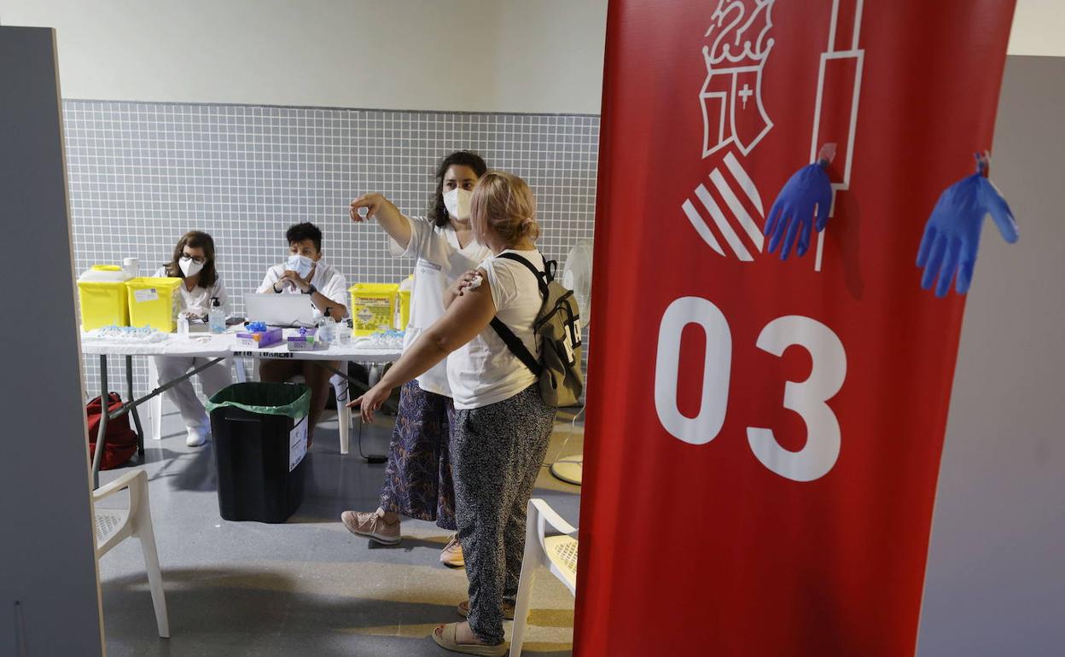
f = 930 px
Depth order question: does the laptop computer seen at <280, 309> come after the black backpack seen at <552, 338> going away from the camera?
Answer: Yes
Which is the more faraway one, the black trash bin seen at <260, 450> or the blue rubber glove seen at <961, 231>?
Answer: black trash bin
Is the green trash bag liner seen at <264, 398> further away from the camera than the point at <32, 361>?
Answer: Yes
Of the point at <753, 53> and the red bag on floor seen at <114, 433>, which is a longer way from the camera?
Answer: red bag on floor seen at <114, 433>
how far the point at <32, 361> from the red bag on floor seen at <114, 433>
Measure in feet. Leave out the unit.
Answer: 7.1
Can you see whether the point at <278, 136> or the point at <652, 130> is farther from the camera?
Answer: point at <278, 136>
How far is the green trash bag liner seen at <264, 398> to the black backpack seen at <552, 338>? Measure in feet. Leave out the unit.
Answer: 5.7
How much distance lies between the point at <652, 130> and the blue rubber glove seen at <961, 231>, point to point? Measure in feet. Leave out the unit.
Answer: 2.2
